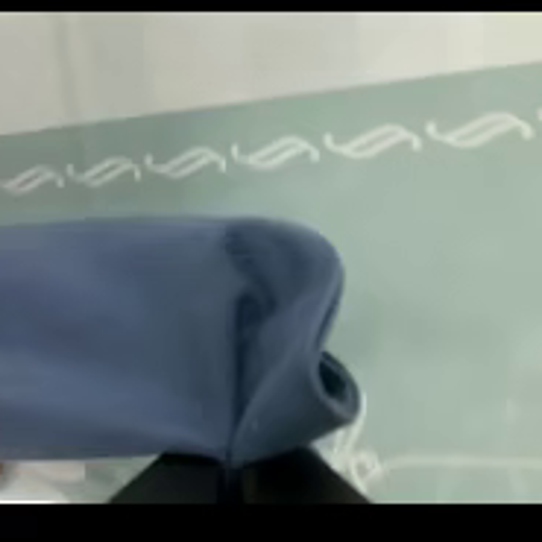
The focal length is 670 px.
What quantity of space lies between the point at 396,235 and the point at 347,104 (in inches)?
2.11

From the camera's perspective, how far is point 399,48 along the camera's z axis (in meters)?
0.25

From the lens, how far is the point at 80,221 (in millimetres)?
284

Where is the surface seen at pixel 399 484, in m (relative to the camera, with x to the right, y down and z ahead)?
(0.052, 0.087, 0.273)

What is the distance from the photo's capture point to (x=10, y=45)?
28.9 centimetres

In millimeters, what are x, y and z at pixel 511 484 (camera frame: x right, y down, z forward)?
(92, 82, 262)

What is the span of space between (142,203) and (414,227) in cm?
11.3

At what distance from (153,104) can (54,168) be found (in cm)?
5.5

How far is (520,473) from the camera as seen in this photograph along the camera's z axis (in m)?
0.26

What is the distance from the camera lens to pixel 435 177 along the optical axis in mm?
255

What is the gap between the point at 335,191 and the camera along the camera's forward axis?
10.46 inches

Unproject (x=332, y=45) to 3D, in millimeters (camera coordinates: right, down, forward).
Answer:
(23, -85, 259)

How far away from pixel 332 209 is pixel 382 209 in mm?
19

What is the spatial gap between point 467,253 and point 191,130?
4.69 inches

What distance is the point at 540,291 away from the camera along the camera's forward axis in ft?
0.82

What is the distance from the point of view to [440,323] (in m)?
0.26

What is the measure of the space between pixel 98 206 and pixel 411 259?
135 mm

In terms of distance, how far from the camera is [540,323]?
252mm
